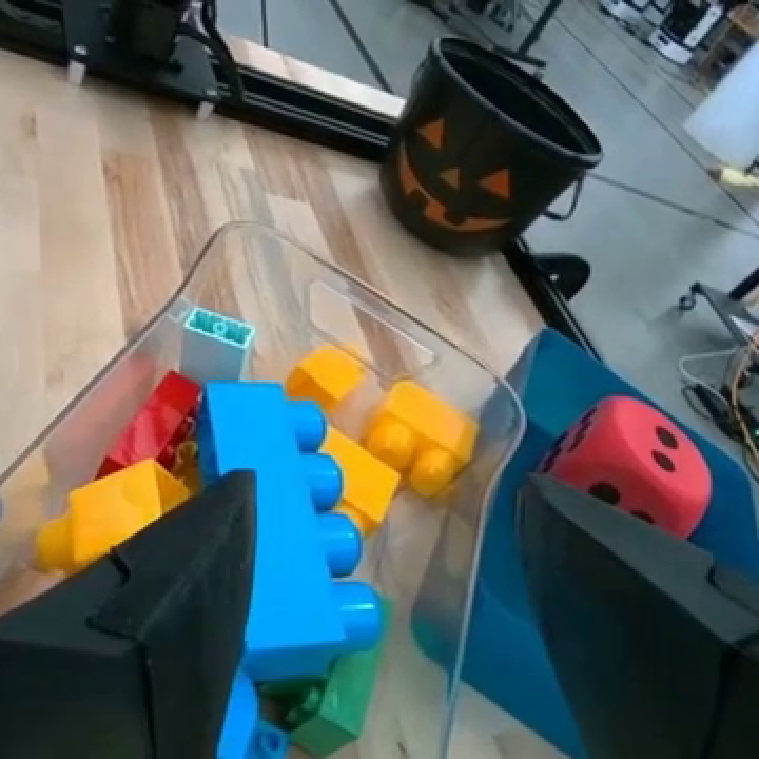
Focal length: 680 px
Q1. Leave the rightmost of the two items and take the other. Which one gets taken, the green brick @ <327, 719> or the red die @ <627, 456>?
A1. the green brick

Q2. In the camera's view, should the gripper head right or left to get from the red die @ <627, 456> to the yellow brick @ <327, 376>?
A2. left

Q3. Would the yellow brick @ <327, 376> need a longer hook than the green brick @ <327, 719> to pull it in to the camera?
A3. yes

